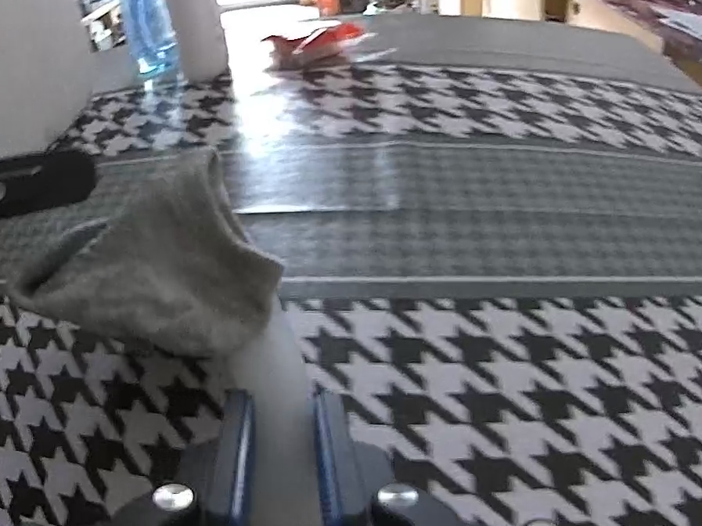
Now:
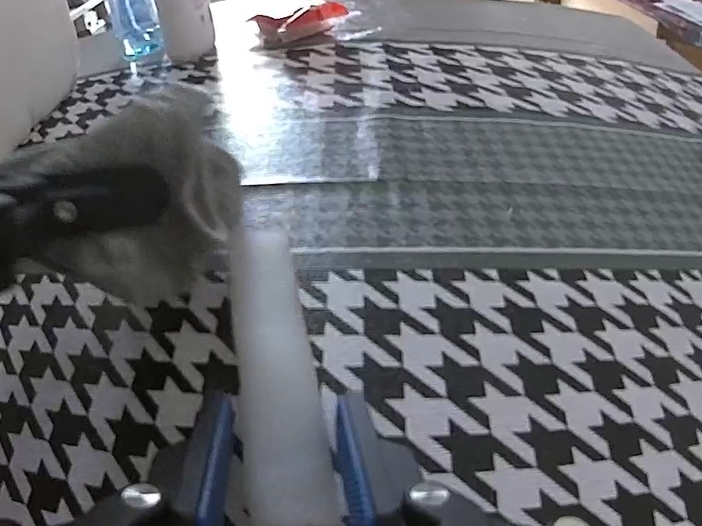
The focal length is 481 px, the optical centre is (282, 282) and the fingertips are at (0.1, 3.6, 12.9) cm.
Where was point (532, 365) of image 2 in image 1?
[547, 392]
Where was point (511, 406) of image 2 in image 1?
[527, 431]
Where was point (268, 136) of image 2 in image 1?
[288, 162]
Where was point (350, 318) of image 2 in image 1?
[375, 347]
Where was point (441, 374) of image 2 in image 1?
[462, 401]
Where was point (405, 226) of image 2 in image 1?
[425, 256]
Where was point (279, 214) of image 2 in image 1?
[303, 242]
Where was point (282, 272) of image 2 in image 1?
[308, 300]
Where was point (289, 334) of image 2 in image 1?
[312, 362]
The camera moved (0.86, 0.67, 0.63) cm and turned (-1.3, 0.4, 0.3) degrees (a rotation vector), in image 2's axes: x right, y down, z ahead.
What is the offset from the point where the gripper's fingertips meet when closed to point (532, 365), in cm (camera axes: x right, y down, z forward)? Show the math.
In image 1: (547, 392)
Lens distortion: too large to triangulate
Depth by eye: about 13.3 cm
Right of the camera: about 7.8 cm
Down from the camera: about 2.6 cm
From the fingertips = (right, down, depth) - fingertips = (7.8, 2.6, 13.3) - (0.1, 3.6, 12.9) = (7.7, -1.0, 0.4) cm
Would closing now pinch that exact spot? no
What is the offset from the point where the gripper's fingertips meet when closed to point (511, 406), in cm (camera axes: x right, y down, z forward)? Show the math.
In image 1: (527, 431)
Lens distortion: too large to triangulate
Depth by eye: about 12.5 cm
Right of the camera: about 6.7 cm
Down from the camera: about 3.6 cm
From the fingertips = (right, down, depth) - fingertips = (6.7, 3.6, 12.5) - (0.1, 3.6, 12.9) = (6.6, 0.0, -0.4) cm
Would closing now pinch that exact spot? no
